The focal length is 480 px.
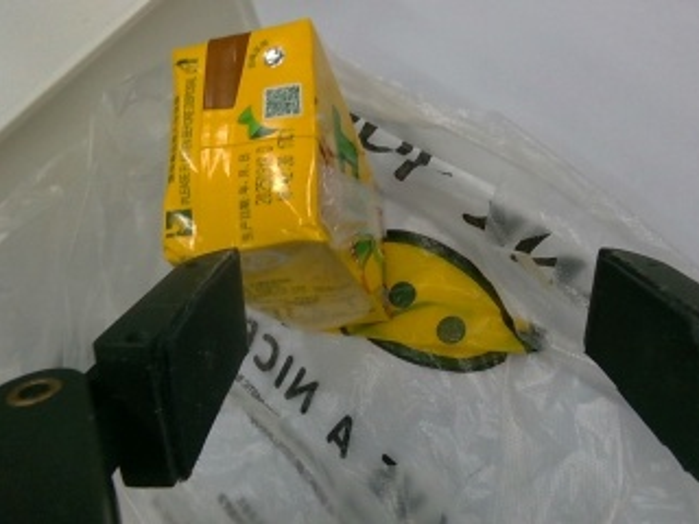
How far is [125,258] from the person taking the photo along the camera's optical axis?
0.724 feet

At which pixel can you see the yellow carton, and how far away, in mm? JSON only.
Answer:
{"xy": [261, 164], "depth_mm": 114}

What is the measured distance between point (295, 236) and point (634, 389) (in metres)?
0.075

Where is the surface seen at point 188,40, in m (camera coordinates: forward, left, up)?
(0.207, 0.068, 0.094)

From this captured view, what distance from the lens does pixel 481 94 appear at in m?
0.230

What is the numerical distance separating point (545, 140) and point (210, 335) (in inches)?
7.47

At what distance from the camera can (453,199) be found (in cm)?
20.3

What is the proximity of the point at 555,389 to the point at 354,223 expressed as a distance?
109 mm

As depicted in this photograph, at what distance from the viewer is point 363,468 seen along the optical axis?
190 millimetres

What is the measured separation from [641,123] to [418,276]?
125 mm

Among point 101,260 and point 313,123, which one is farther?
point 101,260

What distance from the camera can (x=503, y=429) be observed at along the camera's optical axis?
0.596 feet

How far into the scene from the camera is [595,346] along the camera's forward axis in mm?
93

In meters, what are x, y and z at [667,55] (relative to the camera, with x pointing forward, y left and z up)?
(0.214, -0.152, 0.099)

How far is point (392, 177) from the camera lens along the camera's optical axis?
210 millimetres

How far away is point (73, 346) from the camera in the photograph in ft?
0.728

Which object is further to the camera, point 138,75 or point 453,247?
point 453,247

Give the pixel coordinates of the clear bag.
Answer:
(420, 435)

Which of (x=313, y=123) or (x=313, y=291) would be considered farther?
(x=313, y=291)
